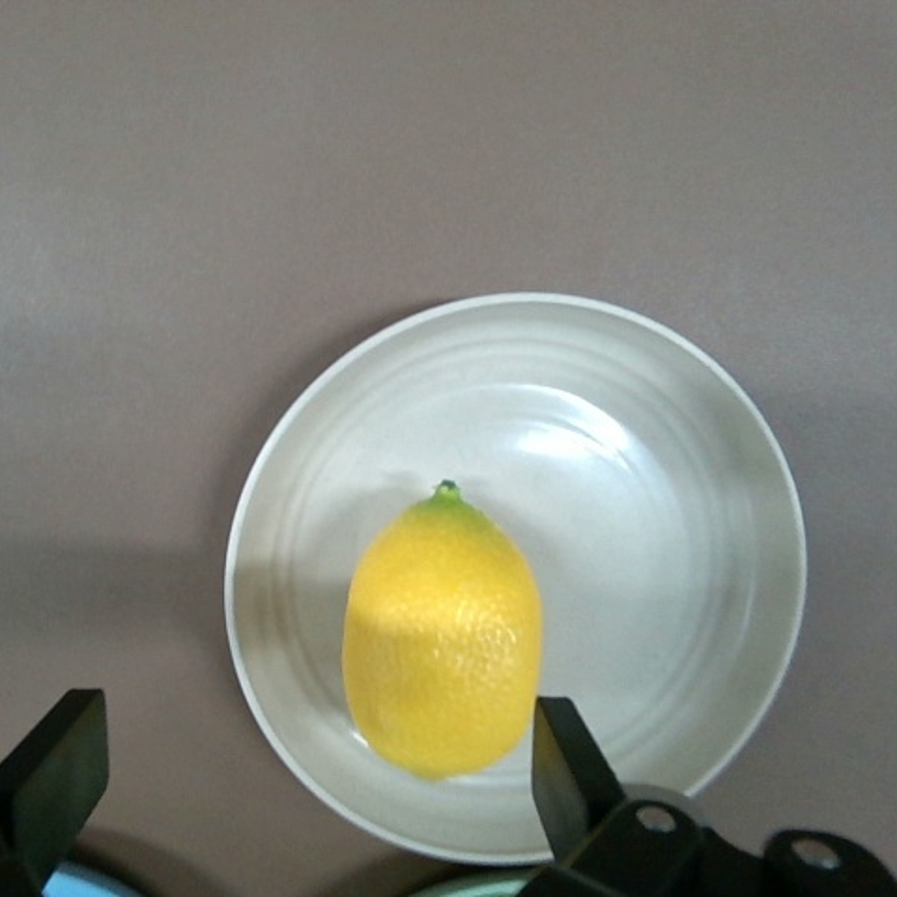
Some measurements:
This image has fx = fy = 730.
If the end effector travels 4 cm straight along where it's pointed, does it stop short of the plate at (612, 447)?
yep

Going by the picture from the wrist, should the gripper shift up or shift down to point at the plate at (612, 447)?
In the picture, up.

How distant is the lemon at (441, 653) from the gripper fingertips?
My estimate: 5.0 cm.

